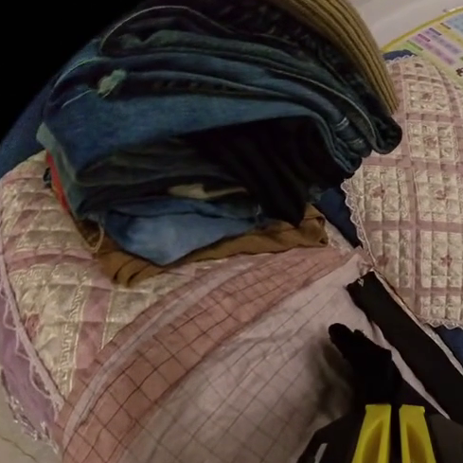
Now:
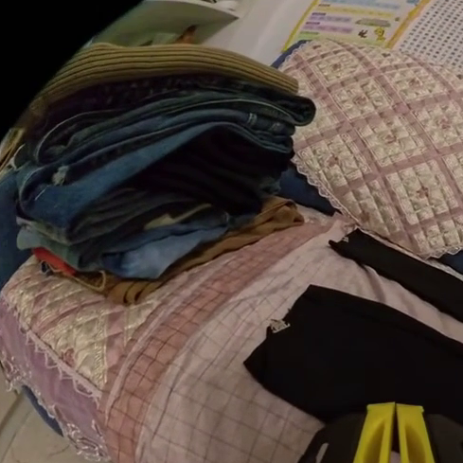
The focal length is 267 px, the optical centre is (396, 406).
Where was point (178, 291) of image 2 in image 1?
[181, 291]
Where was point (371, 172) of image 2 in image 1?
[409, 221]
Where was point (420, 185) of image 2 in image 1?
[447, 253]
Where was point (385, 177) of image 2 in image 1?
[419, 231]
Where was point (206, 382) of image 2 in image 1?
[202, 445]
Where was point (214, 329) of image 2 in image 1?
[219, 374]
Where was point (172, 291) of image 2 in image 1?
[174, 287]
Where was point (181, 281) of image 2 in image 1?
[186, 276]
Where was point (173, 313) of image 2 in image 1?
[170, 326]
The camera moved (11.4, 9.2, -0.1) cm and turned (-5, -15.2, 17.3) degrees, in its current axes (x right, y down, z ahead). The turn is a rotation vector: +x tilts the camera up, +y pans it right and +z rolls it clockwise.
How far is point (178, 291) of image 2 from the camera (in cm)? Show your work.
In image 1: (181, 291)
Lens distortion: too large to triangulate
Depth by eye: about 33.0 cm
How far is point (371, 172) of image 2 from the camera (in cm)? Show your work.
In image 1: (409, 221)
Lens distortion: too large to triangulate
Depth by eye: about 66.1 cm
